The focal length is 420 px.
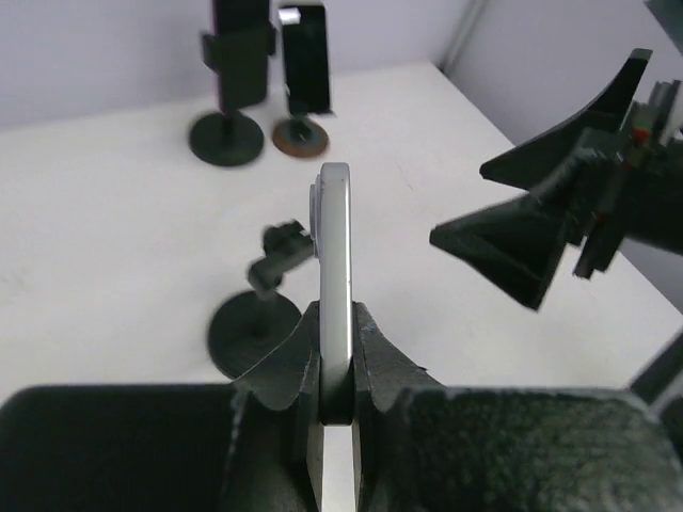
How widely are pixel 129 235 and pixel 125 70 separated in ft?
0.792

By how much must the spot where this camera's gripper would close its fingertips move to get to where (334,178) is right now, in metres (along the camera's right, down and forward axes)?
(-0.001, -0.041, -0.033)

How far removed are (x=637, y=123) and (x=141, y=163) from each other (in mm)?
563

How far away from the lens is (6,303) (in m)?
0.427

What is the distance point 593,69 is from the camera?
71.1cm

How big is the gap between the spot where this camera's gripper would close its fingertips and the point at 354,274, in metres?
0.409

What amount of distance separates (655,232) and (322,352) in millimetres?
199

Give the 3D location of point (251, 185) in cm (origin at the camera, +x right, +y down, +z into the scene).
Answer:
(-13.2, -11.1, 59.6)

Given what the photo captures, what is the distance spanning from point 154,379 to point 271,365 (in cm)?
39.3

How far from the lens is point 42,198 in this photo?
0.501 m

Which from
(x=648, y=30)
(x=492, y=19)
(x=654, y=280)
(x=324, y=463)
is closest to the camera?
(x=324, y=463)

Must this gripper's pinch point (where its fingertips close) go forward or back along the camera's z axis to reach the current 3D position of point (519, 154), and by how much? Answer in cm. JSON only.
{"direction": "forward", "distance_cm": 15.1}

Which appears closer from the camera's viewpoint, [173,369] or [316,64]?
[173,369]

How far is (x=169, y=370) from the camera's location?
17.05 inches

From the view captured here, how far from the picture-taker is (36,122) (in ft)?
1.818

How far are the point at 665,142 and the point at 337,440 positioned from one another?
1.247ft

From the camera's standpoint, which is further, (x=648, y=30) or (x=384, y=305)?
(x=648, y=30)

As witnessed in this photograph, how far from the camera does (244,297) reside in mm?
490

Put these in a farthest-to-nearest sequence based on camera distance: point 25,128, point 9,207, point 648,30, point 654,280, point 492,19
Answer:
point 492,19 → point 654,280 → point 648,30 → point 25,128 → point 9,207

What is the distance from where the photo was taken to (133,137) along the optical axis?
1.932 feet

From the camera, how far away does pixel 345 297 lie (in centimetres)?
10.4

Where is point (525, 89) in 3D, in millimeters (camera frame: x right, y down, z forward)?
(358, -342, 818)

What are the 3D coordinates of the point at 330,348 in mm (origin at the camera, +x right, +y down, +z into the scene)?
(-3, 20, 99)

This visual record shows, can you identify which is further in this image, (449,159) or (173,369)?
(449,159)

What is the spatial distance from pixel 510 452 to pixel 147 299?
496 millimetres

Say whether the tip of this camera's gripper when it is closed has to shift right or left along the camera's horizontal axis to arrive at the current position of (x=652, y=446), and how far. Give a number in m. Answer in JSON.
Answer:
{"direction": "right", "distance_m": 0.025}

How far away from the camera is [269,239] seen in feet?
1.032
